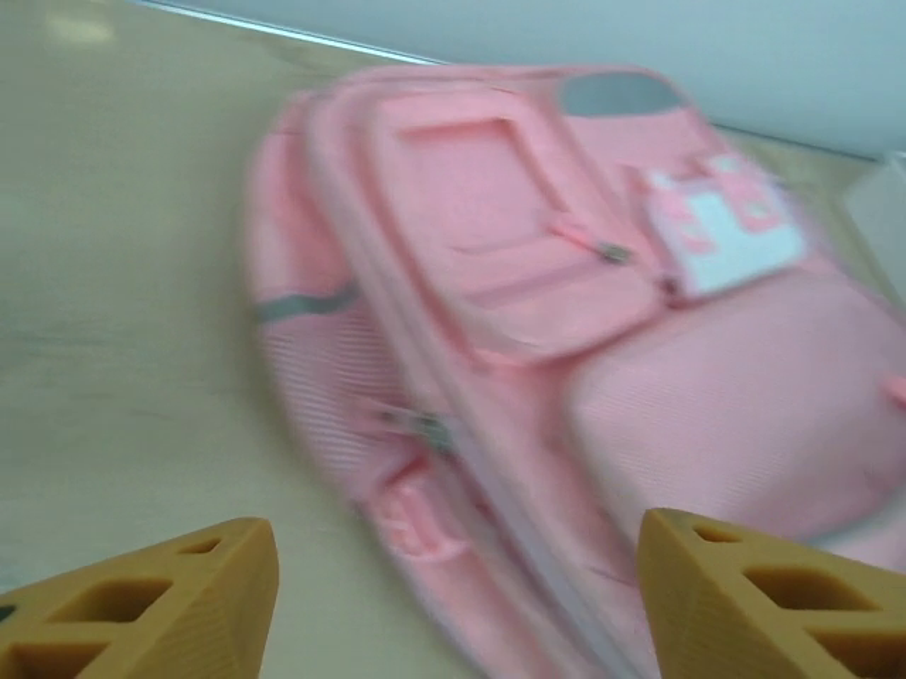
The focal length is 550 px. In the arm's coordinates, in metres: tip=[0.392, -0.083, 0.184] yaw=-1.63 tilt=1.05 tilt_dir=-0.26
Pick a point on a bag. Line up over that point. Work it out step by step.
Bag: at (566, 311)
Going straight down, the gripper lands at: (315, 619)
Gap right in the picture: about 0.084 m
Gap up in the picture: about 0.120 m
Picture right, in the arm's axes = (cos(yaw), sin(yaw)) = (cos(-1.63), sin(-1.63)) = (-0.059, -0.998)
Picture up, in the arm's axes = (-sin(yaw), cos(yaw)) = (0.998, -0.059)
Move = gap right * picture right + gap up * picture up = 0.084 * (-0.059, -0.998) + 0.120 * (0.998, -0.059) = (0.115, -0.091) m
New position = tip + move = (0.392, -0.083) + (0.115, -0.091) = (0.507, -0.174) m
Length of the move = sqrt(0.115^2 + (-0.091)^2) = 0.147 m
Lined up already (within 0.02 m)? 0.147 >= 0.02, so no
